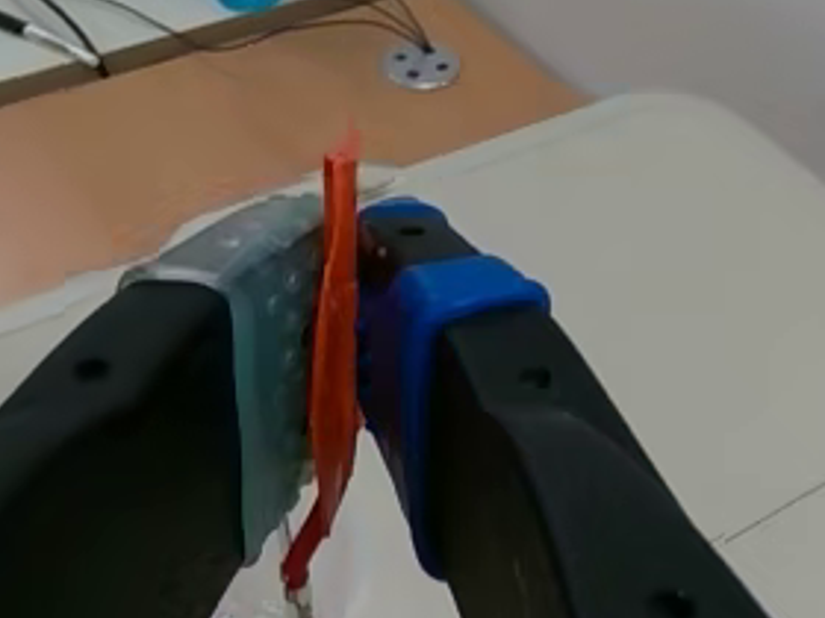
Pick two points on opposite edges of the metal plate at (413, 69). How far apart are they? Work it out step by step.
Real size ≈ 7.3 cm
Opposite edges: (384, 67), (461, 67)
Size in the image = 461 - 384 = 77 px
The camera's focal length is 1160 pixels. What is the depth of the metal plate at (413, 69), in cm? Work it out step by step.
Depth = focal length · real size / size in the image = 1160 · 7.3 / 77 = 110.0 cm
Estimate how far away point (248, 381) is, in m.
0.107
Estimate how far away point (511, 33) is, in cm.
113.8
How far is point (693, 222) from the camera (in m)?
0.631
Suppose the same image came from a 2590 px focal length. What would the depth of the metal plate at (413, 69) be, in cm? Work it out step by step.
Depth = focal length · real size / size in the image = 2590 · 7.3 / 77 = 245.5 cm
